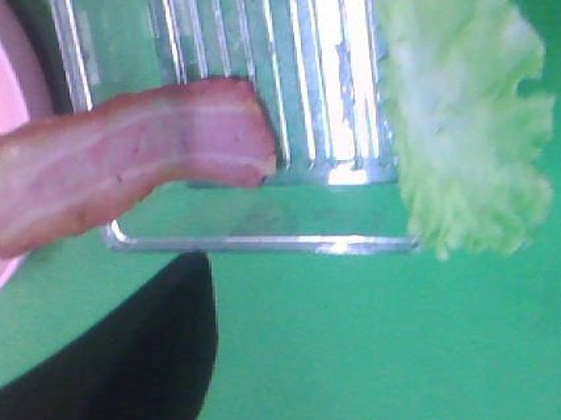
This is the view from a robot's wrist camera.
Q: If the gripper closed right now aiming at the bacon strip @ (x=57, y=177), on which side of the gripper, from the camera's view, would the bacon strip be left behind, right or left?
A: Left.
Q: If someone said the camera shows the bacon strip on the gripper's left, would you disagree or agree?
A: Agree.
